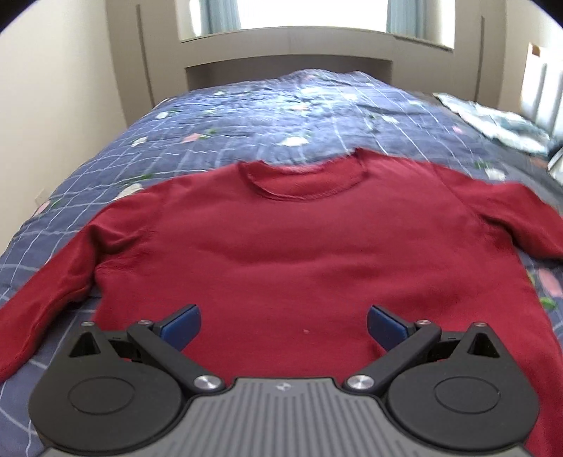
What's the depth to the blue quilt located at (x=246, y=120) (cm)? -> 55.6 cm
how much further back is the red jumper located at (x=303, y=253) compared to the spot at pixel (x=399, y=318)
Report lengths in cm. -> 10.2 cm
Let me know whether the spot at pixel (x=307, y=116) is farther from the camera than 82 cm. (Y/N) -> N
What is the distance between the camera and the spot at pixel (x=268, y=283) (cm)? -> 19.5 cm
